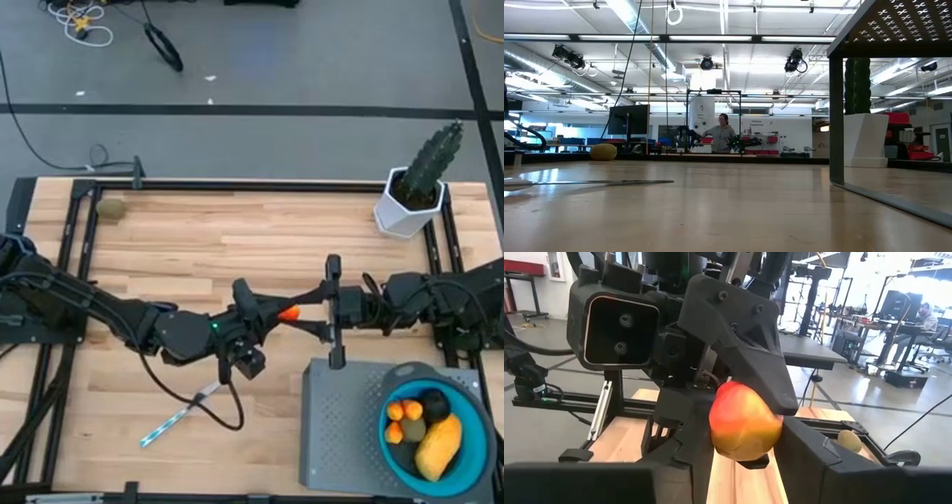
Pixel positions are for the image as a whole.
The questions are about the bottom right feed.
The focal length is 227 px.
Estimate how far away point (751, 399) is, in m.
0.087
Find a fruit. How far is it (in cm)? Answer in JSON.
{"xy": [742, 424], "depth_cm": 8.3}
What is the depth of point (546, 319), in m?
5.087
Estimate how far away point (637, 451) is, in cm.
52.4
